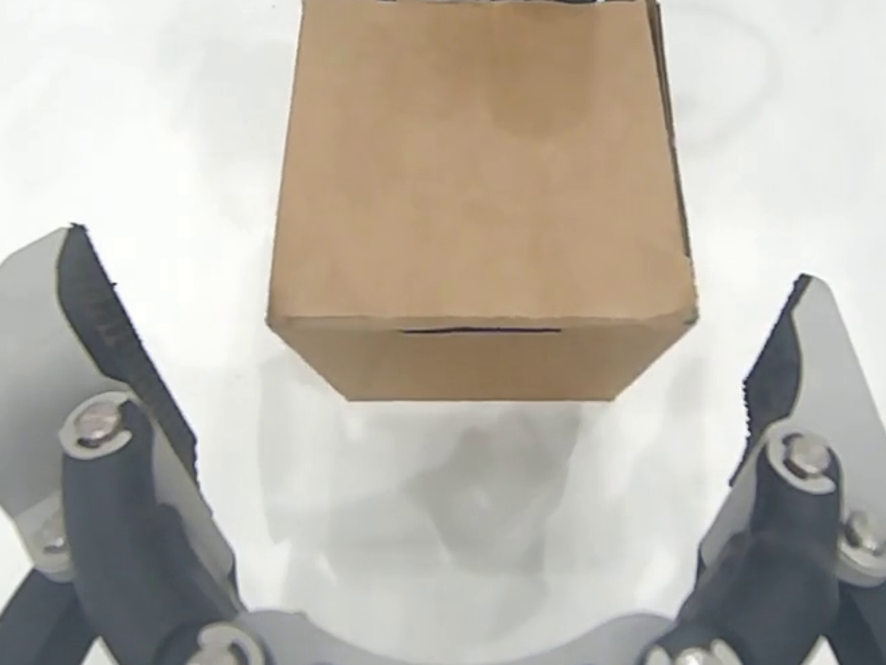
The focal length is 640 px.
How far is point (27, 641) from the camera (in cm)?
7.2
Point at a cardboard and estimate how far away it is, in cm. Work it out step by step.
Pixel: (479, 229)
Edge pixels: (283, 168), (678, 165)
Size in the image = √((678 - 283)² + (168 - 165)²) = 395 px
Actual size ≈ 8.1 cm
Distance = focal length · actual size / size in the image = 640 · 8.1 / 395 = 13.1 cm
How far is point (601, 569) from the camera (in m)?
0.174
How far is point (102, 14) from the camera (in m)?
0.253
